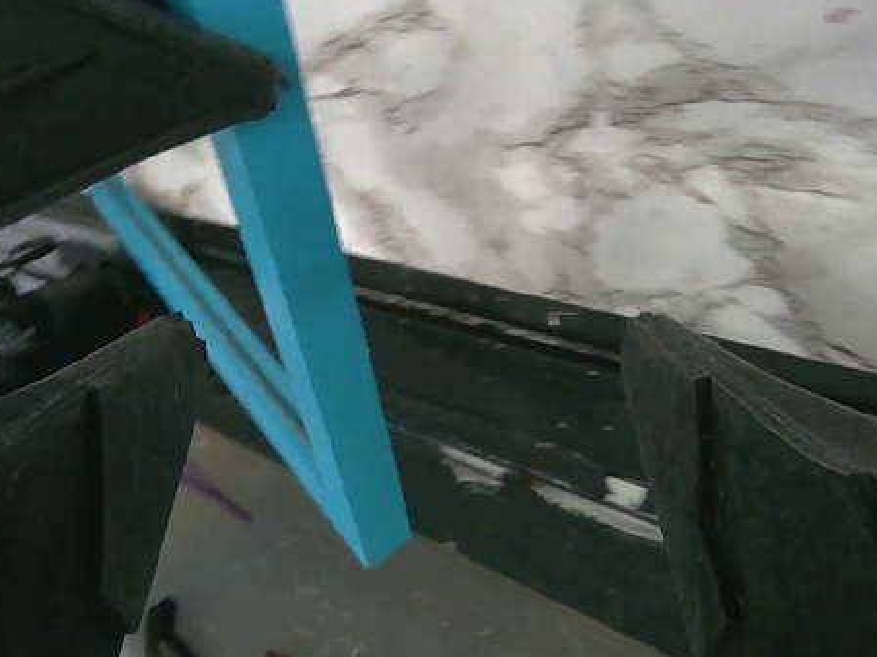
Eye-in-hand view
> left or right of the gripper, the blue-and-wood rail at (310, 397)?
left
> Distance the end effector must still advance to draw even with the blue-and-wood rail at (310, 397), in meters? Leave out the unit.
0.026
